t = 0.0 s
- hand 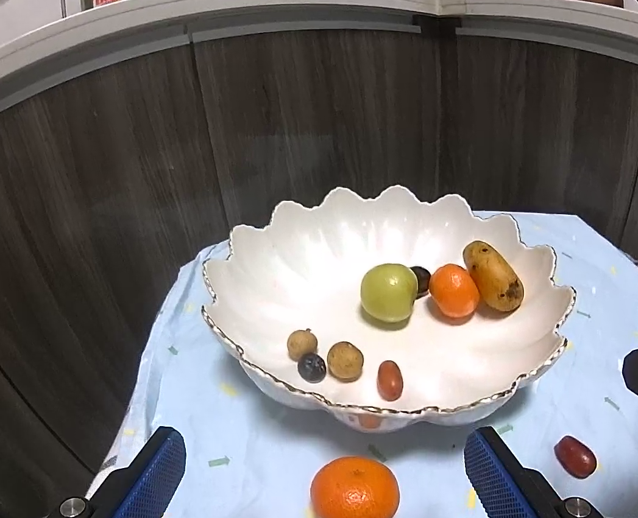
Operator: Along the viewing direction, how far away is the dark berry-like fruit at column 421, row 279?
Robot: 0.321m
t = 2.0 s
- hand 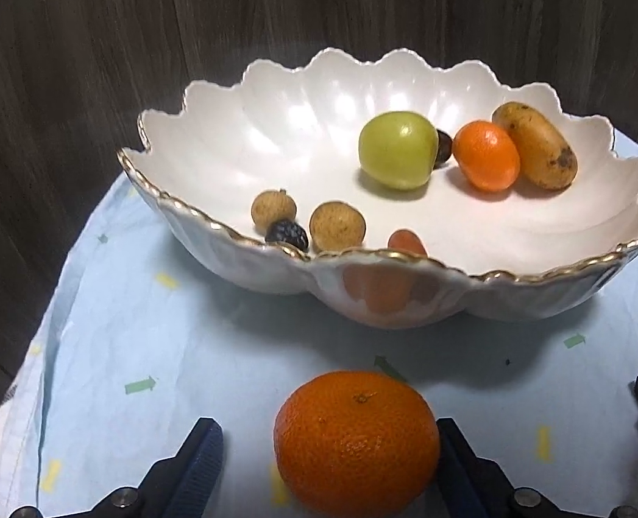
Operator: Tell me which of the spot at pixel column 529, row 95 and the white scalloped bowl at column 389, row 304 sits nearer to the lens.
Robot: the white scalloped bowl at column 389, row 304
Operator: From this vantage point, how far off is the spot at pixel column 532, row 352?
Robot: 0.138m
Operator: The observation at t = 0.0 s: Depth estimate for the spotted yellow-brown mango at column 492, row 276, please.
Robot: 0.277m
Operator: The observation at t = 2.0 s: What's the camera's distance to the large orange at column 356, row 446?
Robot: 0.080m
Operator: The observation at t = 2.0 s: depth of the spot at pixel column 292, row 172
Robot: 0.247m
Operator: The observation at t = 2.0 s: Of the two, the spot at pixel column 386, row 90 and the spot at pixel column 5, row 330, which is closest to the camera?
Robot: the spot at pixel column 386, row 90
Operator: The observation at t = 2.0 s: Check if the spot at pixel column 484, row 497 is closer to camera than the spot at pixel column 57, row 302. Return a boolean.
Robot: true
